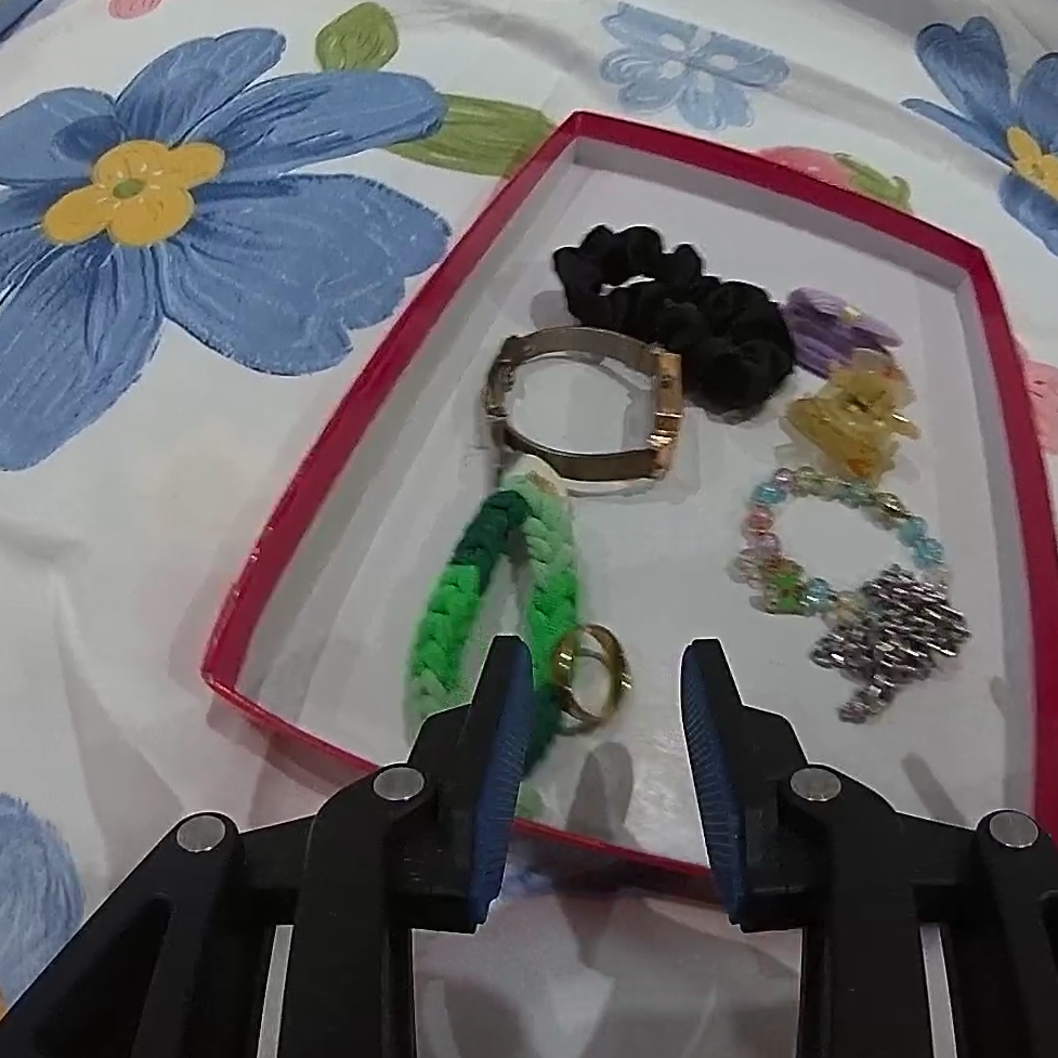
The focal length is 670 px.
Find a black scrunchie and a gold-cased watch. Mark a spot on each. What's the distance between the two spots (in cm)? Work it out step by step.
Black scrunchie: pixel (729, 336), depth ≈ 23.1 cm
Gold-cased watch: pixel (663, 365), depth ≈ 19.6 cm
Gap across the image ≈ 3.2 cm
Depth gap = 23.1 - 19.6 = 3.5 cm
Straight-line distance = sqrt(gap across the image^2 + depth gap^2) = sqrt(3.2^2 + 3.5^2) = 4.7 cm
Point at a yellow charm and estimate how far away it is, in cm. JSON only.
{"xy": [854, 419], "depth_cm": 19.8}
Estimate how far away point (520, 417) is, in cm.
20.0
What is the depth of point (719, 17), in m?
0.359
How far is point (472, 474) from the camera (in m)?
0.184
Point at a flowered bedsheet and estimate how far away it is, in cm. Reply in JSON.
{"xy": [67, 336], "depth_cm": 16.8}
